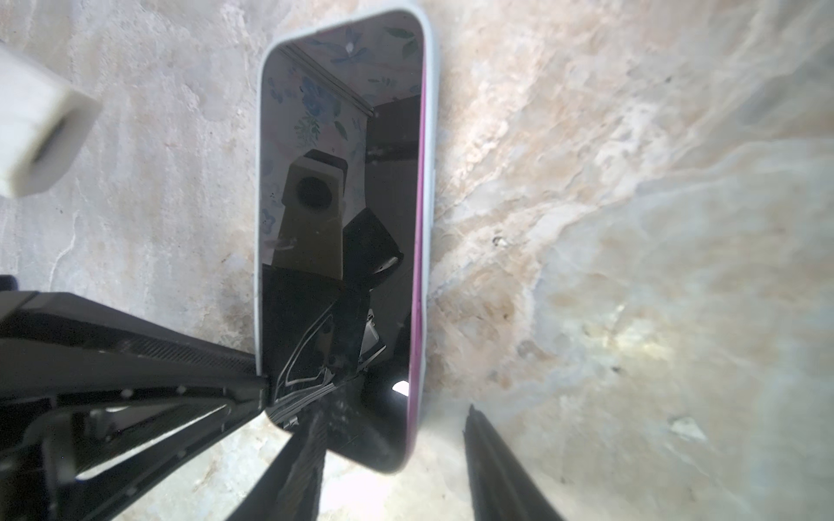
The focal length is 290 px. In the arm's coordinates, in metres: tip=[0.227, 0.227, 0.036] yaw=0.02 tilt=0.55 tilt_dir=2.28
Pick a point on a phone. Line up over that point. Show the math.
Phone: pixel (349, 77)
Spot straight below the gripper: (404, 407)
Offset right in the picture ≈ -0.022 m
Offset up in the picture ≈ 0.113 m
Picture right, in the arm's axes = (cos(yaw), sin(yaw)) = (cos(0.02), sin(0.02)) = (1.000, 0.020)
Picture up, in the arm's axes = (-sin(yaw), cos(yaw)) = (-0.020, 1.000)
Move = offset right * picture right + offset up * picture up = -0.022 * (1.000, 0.020) + 0.113 * (-0.020, 1.000) = (-0.024, 0.113) m
Goal = tip + move = (0.227, 0.227) + (-0.024, 0.113) = (0.203, 0.340) m
Length of the move = sqrt((-0.024)^2 + 0.113^2) = 0.116 m
Lined up before the move (within 0.02 m)? 0.116 >= 0.02, so no
